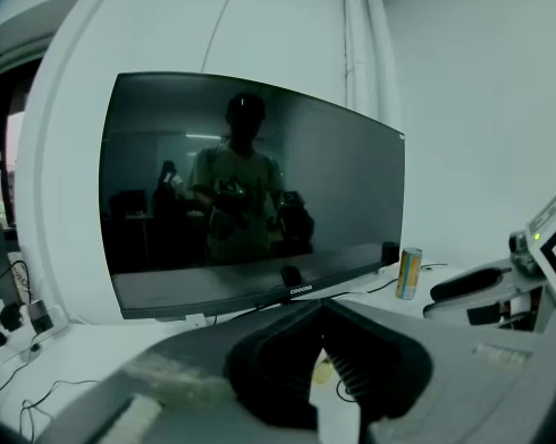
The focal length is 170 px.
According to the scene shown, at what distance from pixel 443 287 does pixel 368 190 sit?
23.3 cm

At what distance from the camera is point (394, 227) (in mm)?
371

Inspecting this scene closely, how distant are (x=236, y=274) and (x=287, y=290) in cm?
9.4

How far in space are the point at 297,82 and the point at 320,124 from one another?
1.131 ft

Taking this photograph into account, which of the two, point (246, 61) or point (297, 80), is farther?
point (297, 80)

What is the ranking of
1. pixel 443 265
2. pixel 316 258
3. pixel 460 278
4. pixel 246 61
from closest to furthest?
1. pixel 460 278
2. pixel 316 258
3. pixel 246 61
4. pixel 443 265

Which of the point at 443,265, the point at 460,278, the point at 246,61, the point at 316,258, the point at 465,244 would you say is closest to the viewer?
the point at 460,278

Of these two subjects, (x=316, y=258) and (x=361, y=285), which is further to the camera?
(x=361, y=285)

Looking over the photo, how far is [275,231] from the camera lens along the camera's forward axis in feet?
0.897

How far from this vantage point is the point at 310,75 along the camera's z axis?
18.32 inches

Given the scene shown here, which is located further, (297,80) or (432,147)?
(432,147)

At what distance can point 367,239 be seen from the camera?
0.343m

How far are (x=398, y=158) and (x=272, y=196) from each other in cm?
33.9

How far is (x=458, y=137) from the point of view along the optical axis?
0.402 metres

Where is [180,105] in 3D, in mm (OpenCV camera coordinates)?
(-140, -154, 199)

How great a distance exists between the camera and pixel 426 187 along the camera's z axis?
0.571m

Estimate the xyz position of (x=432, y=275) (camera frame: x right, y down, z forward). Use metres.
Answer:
(0.545, 0.210, 0.450)

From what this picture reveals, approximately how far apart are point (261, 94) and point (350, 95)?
1.547 ft

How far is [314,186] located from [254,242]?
0.136 meters

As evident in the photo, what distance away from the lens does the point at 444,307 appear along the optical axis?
0.106m

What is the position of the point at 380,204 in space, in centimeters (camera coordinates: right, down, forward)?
(23.2, -3.9, 34.1)

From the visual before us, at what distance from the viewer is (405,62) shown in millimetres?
515

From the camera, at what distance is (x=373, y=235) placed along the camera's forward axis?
0.348m
